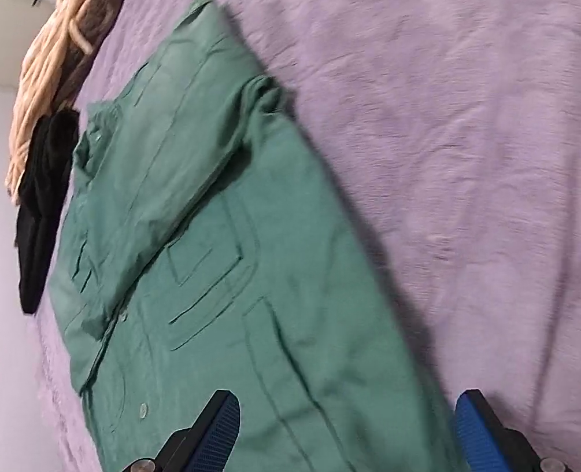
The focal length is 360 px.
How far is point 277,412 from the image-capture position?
0.562 ft

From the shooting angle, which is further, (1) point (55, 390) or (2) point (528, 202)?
(1) point (55, 390)

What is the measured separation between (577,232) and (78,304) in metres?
0.542

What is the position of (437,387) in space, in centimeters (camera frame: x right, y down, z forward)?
(5.9, 6.1, 12.7)

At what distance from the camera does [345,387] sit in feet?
0.473

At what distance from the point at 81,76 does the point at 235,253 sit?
71.9cm

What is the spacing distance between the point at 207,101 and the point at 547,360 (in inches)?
10.65

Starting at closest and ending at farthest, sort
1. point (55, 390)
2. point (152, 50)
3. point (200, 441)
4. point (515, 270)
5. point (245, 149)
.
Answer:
point (200, 441)
point (515, 270)
point (245, 149)
point (152, 50)
point (55, 390)

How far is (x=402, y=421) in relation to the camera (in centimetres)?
12.5

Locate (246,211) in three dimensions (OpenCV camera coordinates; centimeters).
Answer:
(-2.8, -1.5, 22.4)

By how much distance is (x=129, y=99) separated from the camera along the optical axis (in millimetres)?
390

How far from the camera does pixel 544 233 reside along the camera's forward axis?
0.107m

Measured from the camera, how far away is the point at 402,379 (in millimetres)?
126

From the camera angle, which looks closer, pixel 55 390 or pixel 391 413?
pixel 391 413

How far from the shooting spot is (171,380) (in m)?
0.257

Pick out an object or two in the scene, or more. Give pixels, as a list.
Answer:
- black garment (41, 210)

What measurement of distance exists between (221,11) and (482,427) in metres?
0.357

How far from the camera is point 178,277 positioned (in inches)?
10.84
